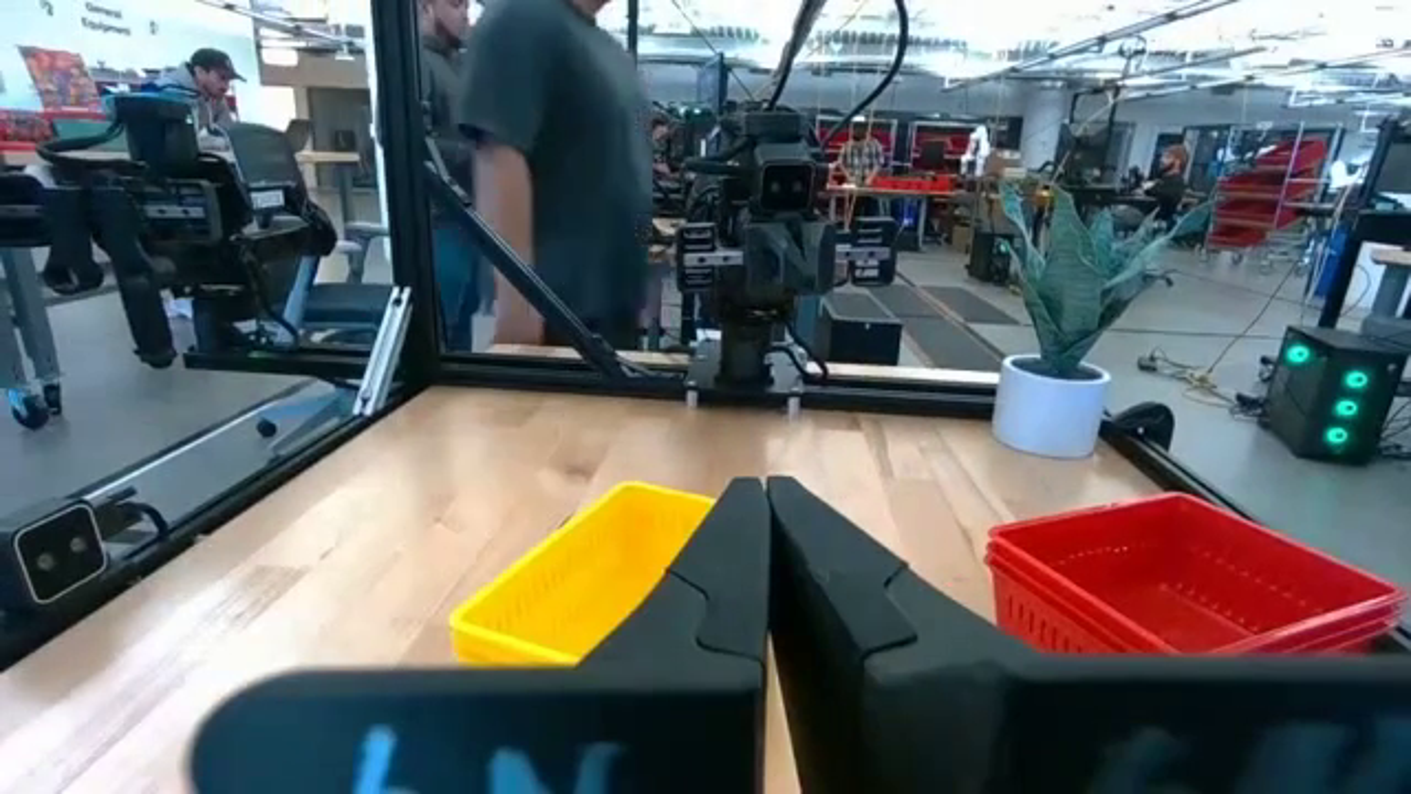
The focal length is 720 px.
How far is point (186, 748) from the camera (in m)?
0.306
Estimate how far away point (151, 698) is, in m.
0.335
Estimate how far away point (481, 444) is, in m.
0.647
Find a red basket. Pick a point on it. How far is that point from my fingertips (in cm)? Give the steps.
Where the fingertips would meet: pixel (774, 518), depth ≈ 10.9 cm
Red basket: pixel (1154, 574), depth ≈ 42.0 cm
Ahead = object depth - fingertip depth = 42.0 - 10.9 = 31.1 cm
Right of the fingertips ≈ 25.5 cm
Down from the fingertips ≈ 8.7 cm
Straight-line distance = √(ahead² + right² + down²) = √(31.1² + 25.5² + 8.7²) = 41.1 cm
